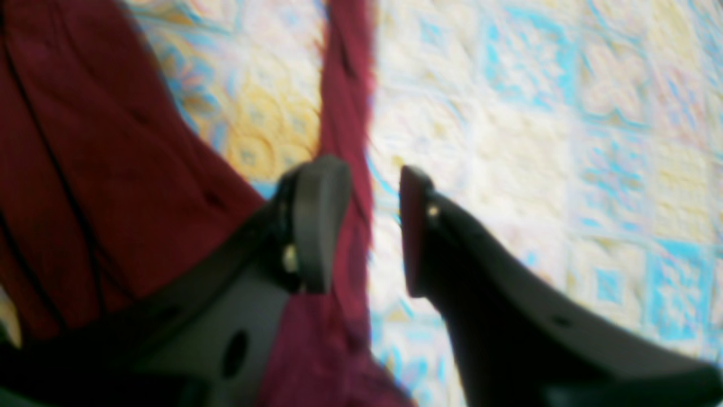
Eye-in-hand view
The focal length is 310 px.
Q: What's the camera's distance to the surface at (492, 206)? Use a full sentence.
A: The surface at (492, 206) lies at roughly 24.7 centimeters from the camera.
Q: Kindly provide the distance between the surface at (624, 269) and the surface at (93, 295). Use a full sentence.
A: The distance from the surface at (624, 269) to the surface at (93, 295) is 39.5 centimeters.
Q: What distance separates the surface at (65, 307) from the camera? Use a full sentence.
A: The surface at (65, 307) is at a depth of 16.9 centimeters.
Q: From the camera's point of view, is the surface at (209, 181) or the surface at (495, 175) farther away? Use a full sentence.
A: Between the surface at (495, 175) and the surface at (209, 181), the one lying at greater depth is the surface at (495, 175).
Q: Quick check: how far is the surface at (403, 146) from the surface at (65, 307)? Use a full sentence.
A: The distance of the surface at (403, 146) from the surface at (65, 307) is about 23.0 centimeters.
